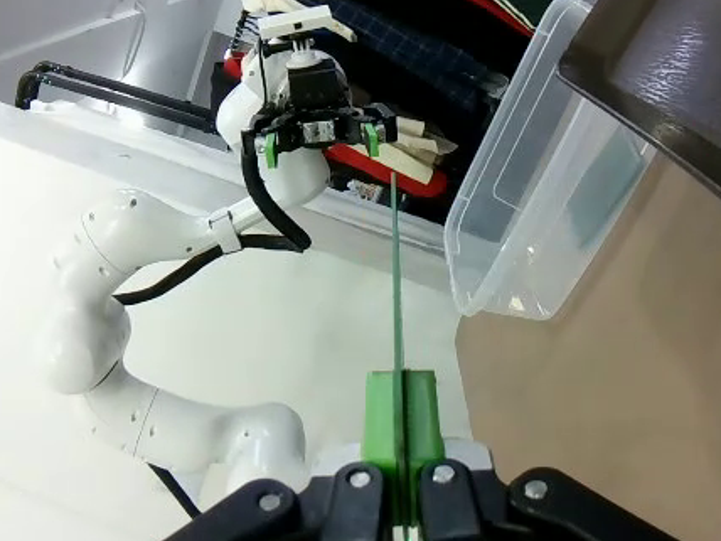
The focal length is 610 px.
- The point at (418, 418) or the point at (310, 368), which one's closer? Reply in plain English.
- When the point at (310, 368) and the point at (418, 418) are compared by distance to the camera, the closer is the point at (418, 418).
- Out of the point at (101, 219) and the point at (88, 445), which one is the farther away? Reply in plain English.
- Between the point at (101, 219) and the point at (88, 445), the object deeper in the scene is the point at (88, 445).
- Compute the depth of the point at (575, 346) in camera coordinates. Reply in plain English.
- In camera coordinates, the point at (575, 346) has a depth of 56.7 cm.
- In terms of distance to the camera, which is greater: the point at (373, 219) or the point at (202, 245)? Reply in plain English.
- Of the point at (373, 219) and the point at (202, 245), the more distant from the viewpoint is the point at (373, 219).
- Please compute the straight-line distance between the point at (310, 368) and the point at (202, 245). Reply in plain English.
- The Euclidean distance from the point at (310, 368) to the point at (202, 245) measures 129.4 cm.
